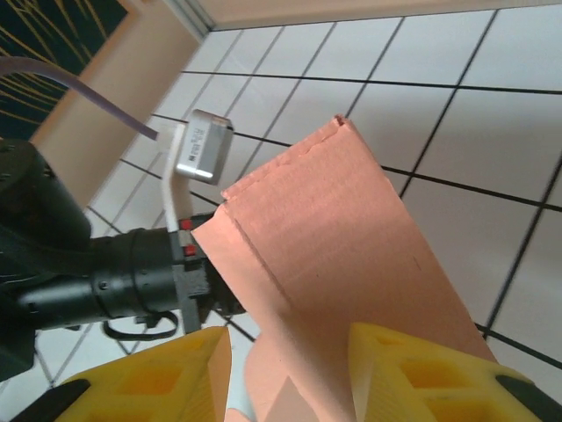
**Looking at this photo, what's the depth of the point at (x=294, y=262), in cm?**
9.2 centimetres

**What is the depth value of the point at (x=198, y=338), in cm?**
8.3 centimetres

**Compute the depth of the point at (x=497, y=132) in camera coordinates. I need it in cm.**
28.9 centimetres

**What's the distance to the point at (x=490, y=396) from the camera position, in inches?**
2.2 inches

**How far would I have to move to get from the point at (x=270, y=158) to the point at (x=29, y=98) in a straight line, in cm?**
44.1 centimetres

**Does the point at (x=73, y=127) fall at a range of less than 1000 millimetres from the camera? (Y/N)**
Y

